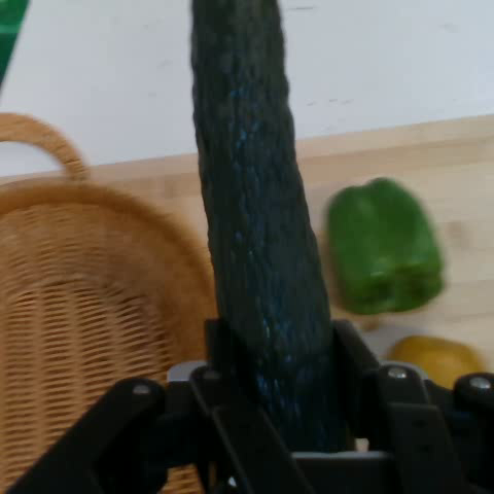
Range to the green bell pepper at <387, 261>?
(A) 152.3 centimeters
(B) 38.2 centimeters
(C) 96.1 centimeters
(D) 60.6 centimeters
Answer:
B
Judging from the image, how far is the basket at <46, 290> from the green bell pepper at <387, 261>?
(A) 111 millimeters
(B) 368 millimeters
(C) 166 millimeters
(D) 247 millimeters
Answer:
D
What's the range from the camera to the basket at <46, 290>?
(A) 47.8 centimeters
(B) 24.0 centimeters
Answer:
A
